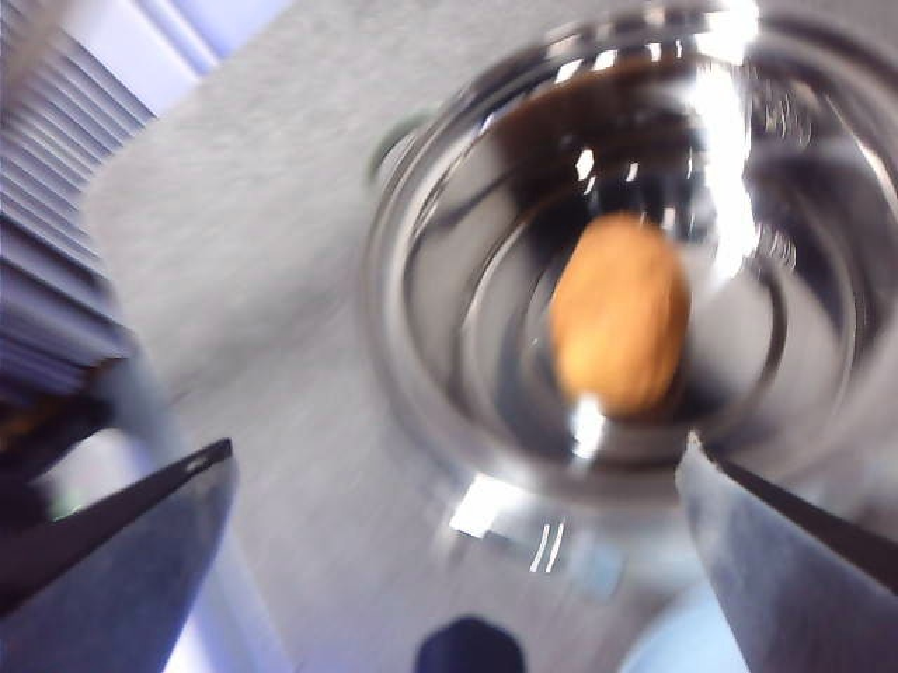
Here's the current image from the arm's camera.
For a two-finger grasp, how wide is the golden-brown oval potato at column 620, row 313? -> roughly 6.2 centimeters
How long does the golden-brown oval potato at column 620, row 313 measure from end to end? -> roughly 8.7 centimeters
